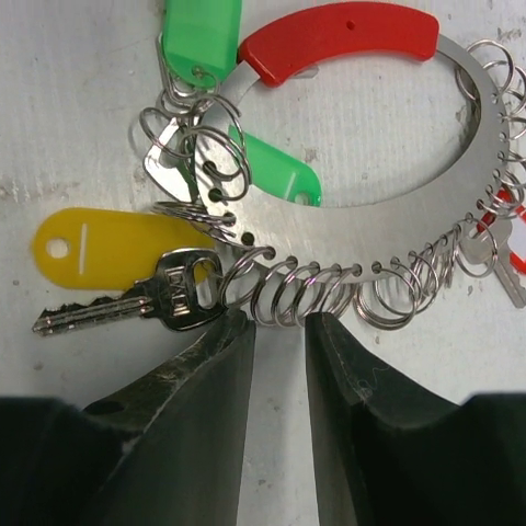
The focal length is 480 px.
Along the camera's axes (x right, y down, z forward), how many meters is the red curved segment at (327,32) from the gripper's fingertips in x, in y, and in z? Make each value positive if it lies on that axis's positive side of the fingertips.
Answer: (0.016, -0.093, 0.005)
